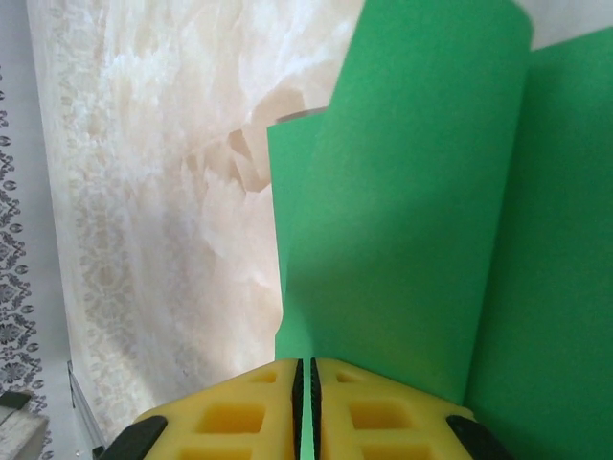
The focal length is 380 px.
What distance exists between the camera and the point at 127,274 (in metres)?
0.24

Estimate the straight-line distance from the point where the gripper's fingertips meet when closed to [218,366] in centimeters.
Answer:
7.3

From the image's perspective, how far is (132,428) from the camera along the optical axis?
0.06 m

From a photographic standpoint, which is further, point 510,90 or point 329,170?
point 329,170

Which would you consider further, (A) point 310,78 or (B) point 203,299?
(B) point 203,299

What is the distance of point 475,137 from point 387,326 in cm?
4.0

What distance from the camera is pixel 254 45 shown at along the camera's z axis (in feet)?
0.36

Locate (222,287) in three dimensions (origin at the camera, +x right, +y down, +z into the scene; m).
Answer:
(-0.032, 0.020, 0.142)

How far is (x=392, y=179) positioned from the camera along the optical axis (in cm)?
7.2

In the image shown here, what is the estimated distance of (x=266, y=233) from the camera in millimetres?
115

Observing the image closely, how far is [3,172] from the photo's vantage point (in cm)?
50.5

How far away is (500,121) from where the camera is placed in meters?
0.06

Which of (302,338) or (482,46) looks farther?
(302,338)

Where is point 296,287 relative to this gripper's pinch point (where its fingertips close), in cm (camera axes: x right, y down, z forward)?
(-0.3, -2.2, 0.2)

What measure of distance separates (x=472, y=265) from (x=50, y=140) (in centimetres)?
52.9

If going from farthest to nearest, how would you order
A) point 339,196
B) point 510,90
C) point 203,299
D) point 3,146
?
point 3,146, point 203,299, point 339,196, point 510,90

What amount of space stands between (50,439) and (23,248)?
0.988 ft

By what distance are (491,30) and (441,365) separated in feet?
0.19

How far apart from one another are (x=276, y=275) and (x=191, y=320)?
2.98 inches

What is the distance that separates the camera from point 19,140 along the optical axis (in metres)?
0.51

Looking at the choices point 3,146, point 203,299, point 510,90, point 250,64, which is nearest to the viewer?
point 510,90

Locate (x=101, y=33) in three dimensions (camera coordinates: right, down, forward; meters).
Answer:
(-0.127, -0.124, 0.230)

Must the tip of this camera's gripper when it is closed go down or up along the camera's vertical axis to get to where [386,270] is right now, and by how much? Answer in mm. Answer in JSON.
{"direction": "up", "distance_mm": 28}

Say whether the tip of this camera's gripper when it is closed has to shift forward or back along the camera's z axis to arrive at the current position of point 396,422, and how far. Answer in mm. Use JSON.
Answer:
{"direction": "back", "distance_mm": 23}

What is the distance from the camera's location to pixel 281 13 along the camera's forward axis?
0.321 ft

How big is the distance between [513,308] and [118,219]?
0.25 meters

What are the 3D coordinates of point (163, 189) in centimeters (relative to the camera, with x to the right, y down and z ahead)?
(-6.8, -2.1, 17.7)
